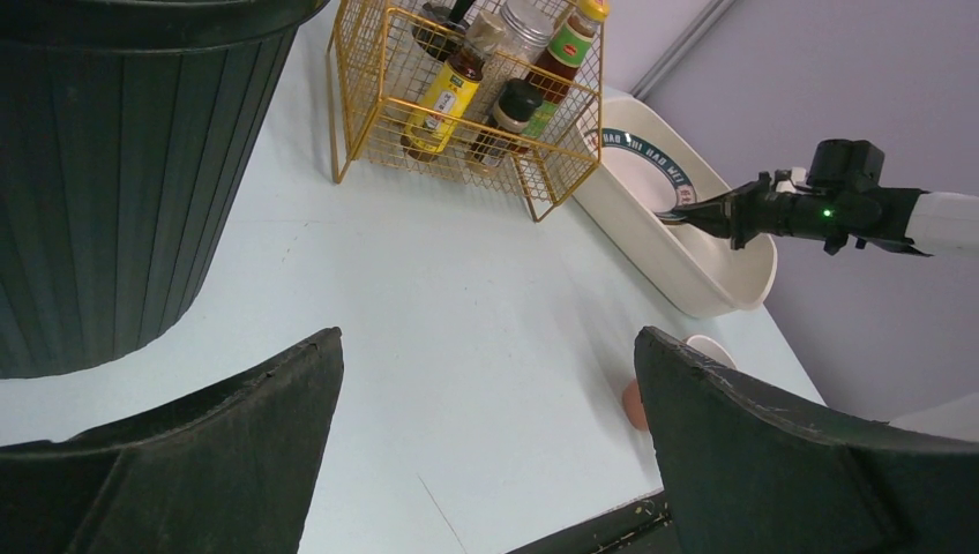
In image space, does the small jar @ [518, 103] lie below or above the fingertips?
above
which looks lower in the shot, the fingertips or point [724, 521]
point [724, 521]
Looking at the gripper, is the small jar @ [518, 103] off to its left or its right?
right
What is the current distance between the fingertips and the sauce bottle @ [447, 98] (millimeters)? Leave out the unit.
365
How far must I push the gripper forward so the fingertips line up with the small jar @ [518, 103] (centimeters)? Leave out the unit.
36.9
